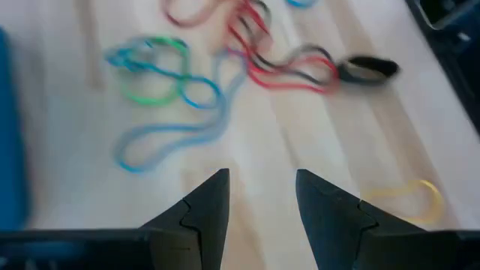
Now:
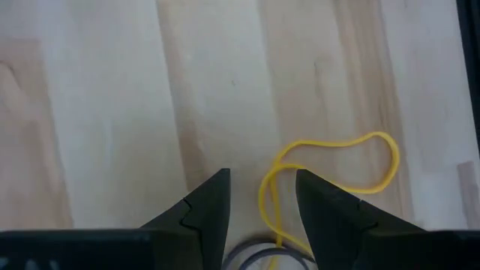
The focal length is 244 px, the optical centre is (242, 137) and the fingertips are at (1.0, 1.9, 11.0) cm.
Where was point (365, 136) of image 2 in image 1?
[412, 184]
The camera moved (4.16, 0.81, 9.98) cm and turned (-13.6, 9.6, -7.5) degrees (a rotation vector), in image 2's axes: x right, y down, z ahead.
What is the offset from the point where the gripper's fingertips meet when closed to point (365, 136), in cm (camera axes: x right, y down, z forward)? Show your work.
Match in image 1: (412, 184)
Lens distortion: small, but the parallax is too slight for a reliable depth
Estimated depth ≈ 13.2 cm
Right of the camera = (x - centre x) · depth / focal length = (365 - 242) · 13.2 / 244 = 6.7 cm
Down from the camera = (y - centre y) · depth / focal length = (136 - 137) · 13.2 / 244 = -0.1 cm
From the fingertips = (right, down, depth) - fingertips = (6.7, -0.1, 13.2) - (1.0, 1.9, 11.0) = (5.7, -2.0, 2.2) cm
If I closed now, would that point be between the fingertips? no
